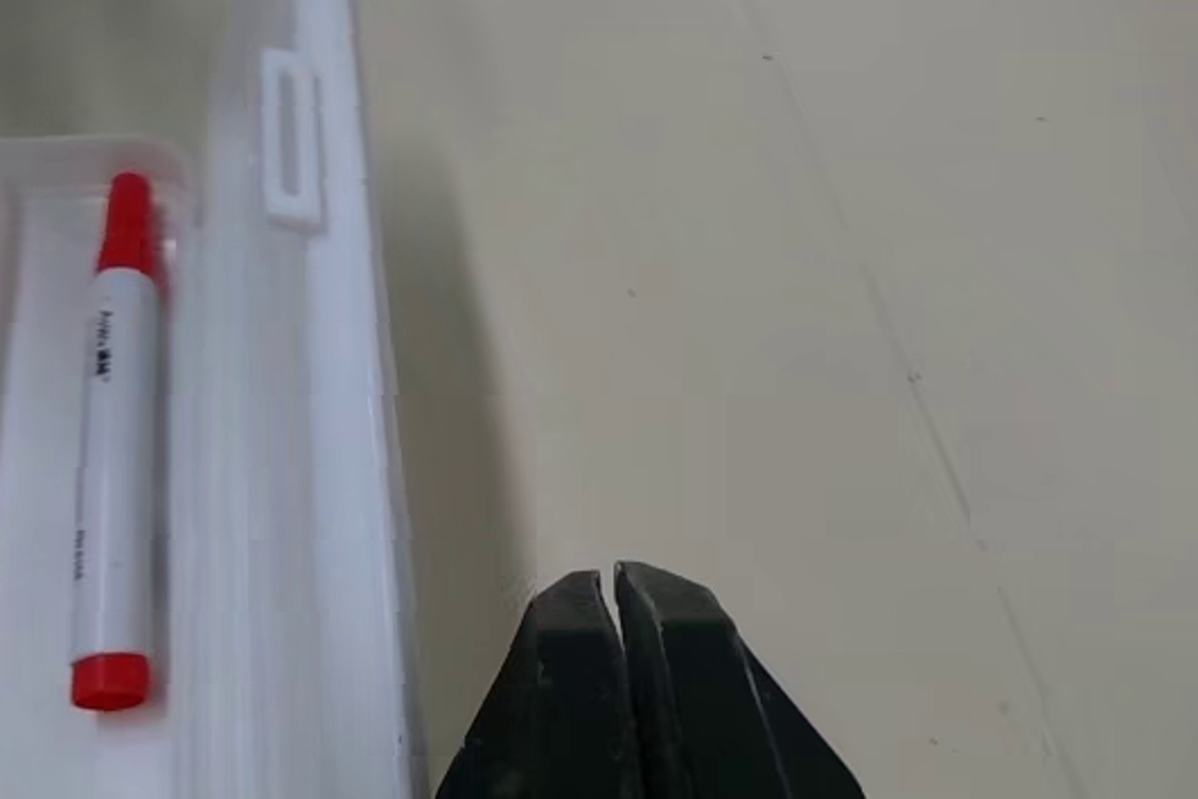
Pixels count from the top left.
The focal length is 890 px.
In the real world, how wide is the slim white red-capped marker? I need it in centimeters.
Answer: 1.4 cm
